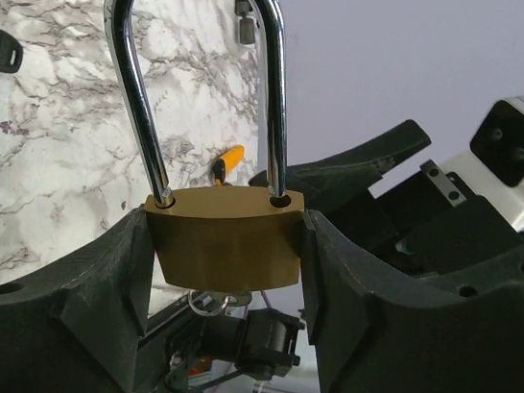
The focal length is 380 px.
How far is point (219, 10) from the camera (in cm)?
60.5
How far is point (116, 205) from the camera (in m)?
0.385
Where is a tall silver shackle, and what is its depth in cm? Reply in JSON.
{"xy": [131, 79], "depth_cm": 10.2}
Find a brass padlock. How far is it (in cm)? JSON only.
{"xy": [224, 242], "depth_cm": 12.9}
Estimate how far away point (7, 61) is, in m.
0.246
